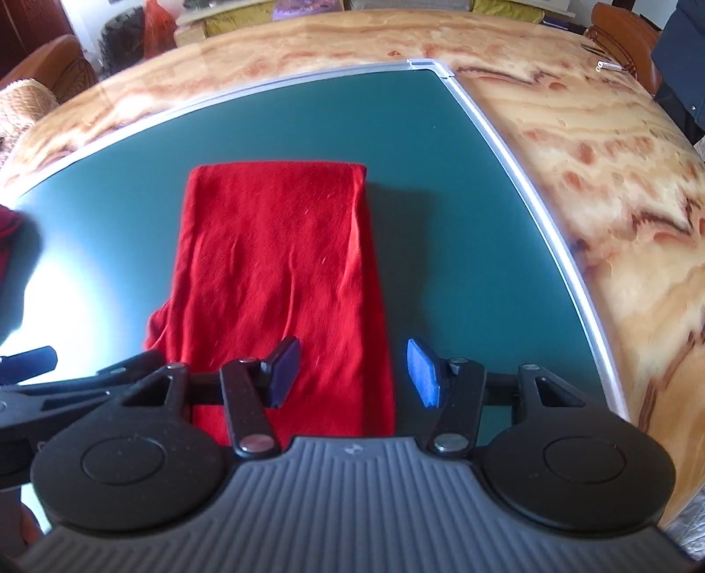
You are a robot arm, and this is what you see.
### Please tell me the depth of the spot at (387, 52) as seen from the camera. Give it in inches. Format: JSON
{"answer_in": 15.2}

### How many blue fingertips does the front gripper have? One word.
Two

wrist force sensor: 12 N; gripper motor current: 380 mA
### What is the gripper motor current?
The gripper motor current is 380 mA.

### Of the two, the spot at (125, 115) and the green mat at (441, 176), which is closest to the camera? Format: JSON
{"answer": "green mat at (441, 176)"}

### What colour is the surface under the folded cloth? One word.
Green

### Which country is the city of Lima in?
Lima is in Peru.

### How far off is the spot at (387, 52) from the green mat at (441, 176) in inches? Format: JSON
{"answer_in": 10.1}

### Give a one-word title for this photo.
Gripper

